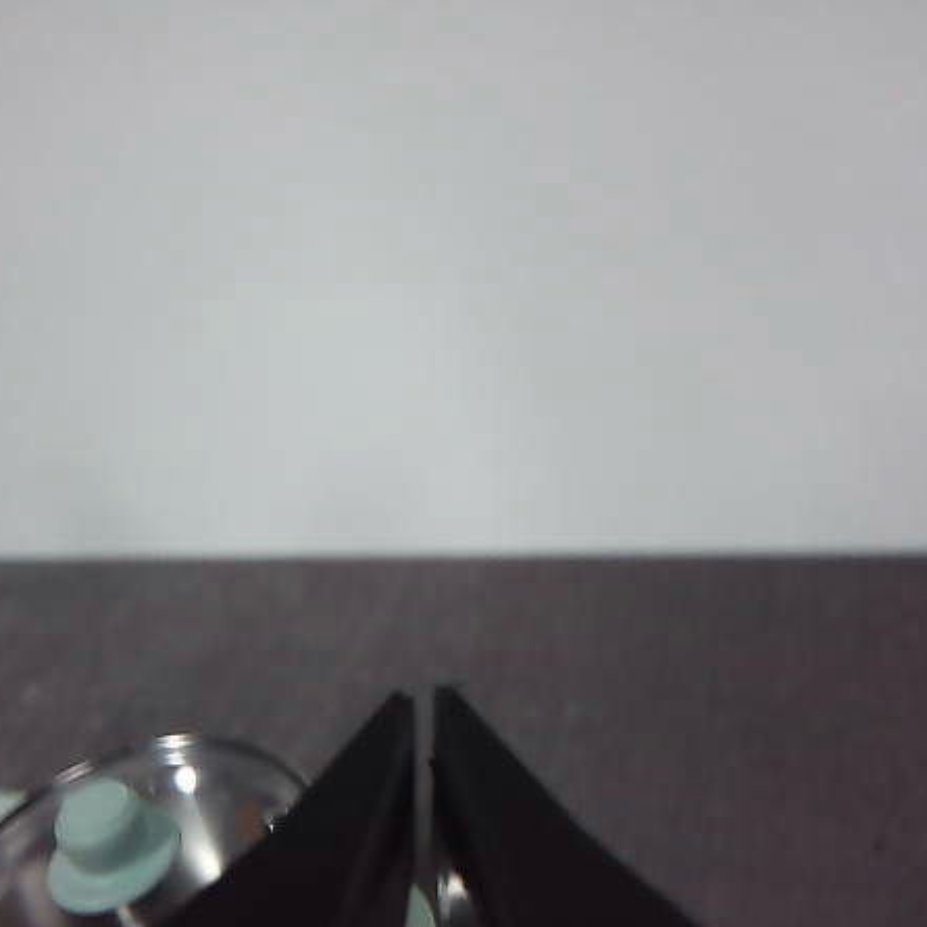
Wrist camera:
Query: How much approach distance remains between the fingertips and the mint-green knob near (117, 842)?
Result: About 16.6 cm.
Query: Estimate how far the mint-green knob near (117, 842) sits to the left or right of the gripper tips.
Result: 10.8 cm left.
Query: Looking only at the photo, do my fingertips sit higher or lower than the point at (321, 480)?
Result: Lower.
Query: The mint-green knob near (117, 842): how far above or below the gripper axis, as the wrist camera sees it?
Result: 16.6 cm down.
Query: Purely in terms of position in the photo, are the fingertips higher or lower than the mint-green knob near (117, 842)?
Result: Higher.
